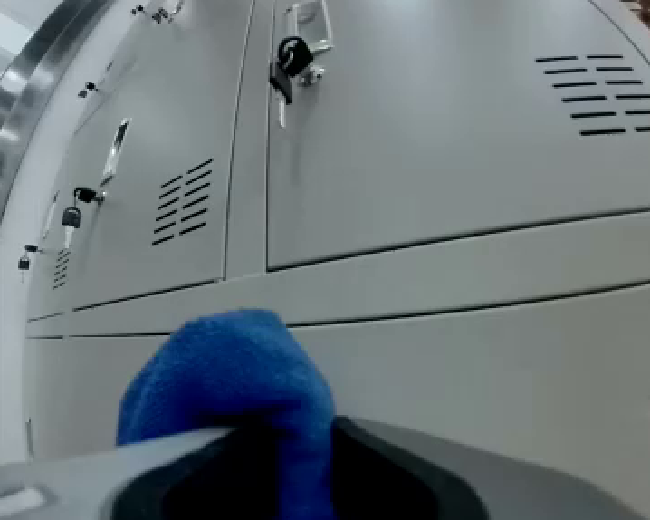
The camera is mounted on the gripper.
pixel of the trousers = Trousers not visible
pixel of the cloth = (252, 410)
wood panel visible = No
